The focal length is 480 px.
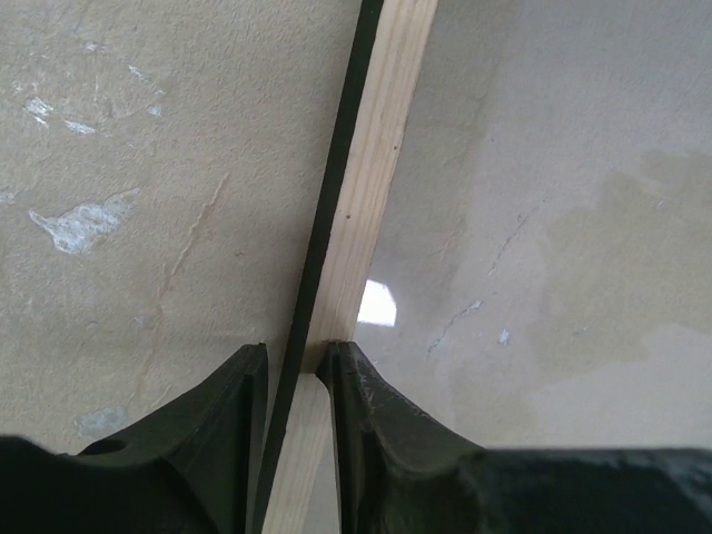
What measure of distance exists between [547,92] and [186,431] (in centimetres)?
15.6

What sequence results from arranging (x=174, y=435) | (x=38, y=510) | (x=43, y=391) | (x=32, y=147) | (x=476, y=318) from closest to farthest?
(x=38, y=510) → (x=174, y=435) → (x=32, y=147) → (x=43, y=391) → (x=476, y=318)

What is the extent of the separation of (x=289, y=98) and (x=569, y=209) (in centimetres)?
11.2

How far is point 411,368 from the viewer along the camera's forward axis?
18.6 centimetres

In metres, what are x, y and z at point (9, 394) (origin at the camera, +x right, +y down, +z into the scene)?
(-0.110, 0.040, 0.143)

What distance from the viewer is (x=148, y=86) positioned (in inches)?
5.09

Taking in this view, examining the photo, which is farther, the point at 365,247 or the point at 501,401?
the point at 501,401

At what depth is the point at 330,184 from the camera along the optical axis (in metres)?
0.145

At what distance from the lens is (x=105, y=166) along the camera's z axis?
5.20 inches

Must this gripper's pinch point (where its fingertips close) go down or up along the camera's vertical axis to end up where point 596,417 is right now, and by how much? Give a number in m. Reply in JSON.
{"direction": "down", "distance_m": 0.043}

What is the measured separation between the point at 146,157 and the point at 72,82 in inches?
1.03

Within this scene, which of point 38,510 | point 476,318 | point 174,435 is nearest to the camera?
point 38,510

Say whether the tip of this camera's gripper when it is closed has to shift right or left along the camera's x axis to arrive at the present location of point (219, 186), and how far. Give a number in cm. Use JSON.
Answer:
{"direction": "left", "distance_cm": 2.4}

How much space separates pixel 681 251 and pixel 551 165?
80mm

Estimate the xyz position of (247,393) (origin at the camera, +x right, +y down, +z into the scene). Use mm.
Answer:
(-24, 28, 103)

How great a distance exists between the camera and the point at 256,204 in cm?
14.9

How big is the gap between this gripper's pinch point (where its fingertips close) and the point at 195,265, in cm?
4.3

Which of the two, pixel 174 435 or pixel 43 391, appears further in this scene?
pixel 43 391

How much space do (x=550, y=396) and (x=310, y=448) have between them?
11.2 centimetres

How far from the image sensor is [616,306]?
20.8cm

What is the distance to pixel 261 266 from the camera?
0.156m

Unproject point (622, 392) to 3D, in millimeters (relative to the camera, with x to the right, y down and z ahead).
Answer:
(122, 58, 226)

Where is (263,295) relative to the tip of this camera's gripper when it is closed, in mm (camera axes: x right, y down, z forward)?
(-14, -17, 12)

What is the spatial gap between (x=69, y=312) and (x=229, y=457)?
0.089 metres

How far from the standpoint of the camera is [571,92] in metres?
0.170

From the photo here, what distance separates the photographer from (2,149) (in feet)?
0.404

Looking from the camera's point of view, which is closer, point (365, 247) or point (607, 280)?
point (365, 247)
